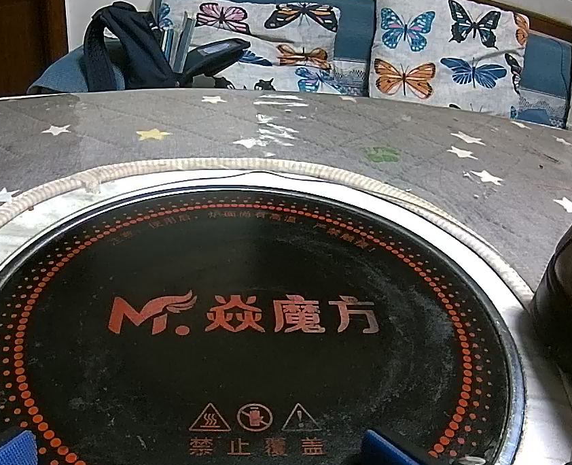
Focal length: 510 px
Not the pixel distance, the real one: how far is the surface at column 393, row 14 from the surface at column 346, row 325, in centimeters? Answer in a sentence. It comes to 168.9 cm.
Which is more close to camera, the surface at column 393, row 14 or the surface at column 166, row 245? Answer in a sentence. That would be the surface at column 166, row 245.
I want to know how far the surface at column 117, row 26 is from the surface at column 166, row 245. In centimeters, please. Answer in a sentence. I'd say 99.1 cm.
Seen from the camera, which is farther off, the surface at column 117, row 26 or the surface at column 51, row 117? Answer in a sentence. The more distant is the surface at column 117, row 26.
